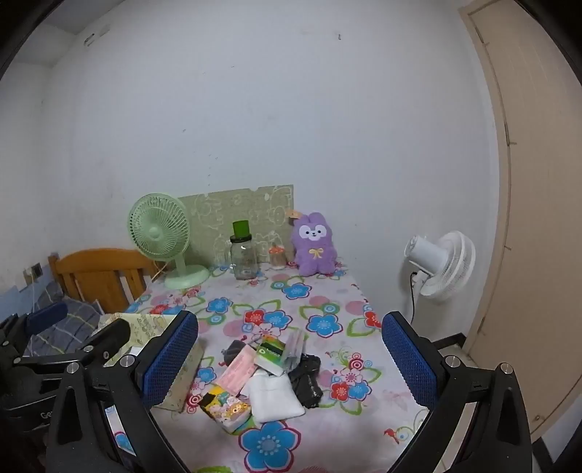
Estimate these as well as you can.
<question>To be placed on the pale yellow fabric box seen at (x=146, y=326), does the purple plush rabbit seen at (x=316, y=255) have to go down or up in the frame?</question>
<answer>down</answer>
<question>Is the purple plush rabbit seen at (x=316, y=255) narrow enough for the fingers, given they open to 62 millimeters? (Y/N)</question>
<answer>N</answer>
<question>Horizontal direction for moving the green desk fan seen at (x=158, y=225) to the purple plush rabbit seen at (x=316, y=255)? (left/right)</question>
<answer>right</answer>
